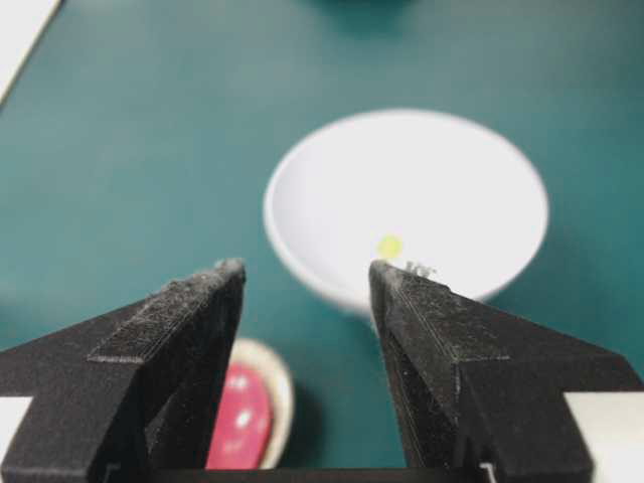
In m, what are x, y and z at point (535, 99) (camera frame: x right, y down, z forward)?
(0.173, -0.121, 0.520)

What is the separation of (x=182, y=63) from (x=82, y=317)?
0.274 meters

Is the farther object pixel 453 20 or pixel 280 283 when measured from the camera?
pixel 453 20

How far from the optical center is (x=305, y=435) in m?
0.345

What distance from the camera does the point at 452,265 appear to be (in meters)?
0.395

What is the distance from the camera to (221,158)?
0.496 meters

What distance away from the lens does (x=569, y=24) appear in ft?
1.932

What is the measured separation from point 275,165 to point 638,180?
258 mm

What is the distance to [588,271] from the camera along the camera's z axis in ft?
1.331

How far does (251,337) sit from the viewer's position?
388 mm

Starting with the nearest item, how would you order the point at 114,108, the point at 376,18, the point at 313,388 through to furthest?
the point at 313,388, the point at 114,108, the point at 376,18

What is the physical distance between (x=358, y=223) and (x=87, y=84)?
0.298m

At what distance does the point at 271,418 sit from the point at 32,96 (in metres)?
0.386

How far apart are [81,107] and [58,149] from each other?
0.176 ft

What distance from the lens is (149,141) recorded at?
1.684 feet

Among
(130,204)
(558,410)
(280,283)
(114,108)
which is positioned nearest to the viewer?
(558,410)

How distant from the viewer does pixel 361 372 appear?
1.208 feet

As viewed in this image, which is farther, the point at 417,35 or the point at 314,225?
the point at 417,35

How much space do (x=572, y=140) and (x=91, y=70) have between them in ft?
1.344

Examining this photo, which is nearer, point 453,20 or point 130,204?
point 130,204

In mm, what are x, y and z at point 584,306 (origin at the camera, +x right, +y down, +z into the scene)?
(158, 33, 388)

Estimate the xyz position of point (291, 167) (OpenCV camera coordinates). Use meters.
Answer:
(-0.016, -0.050, 0.393)

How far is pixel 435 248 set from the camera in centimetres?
41.0
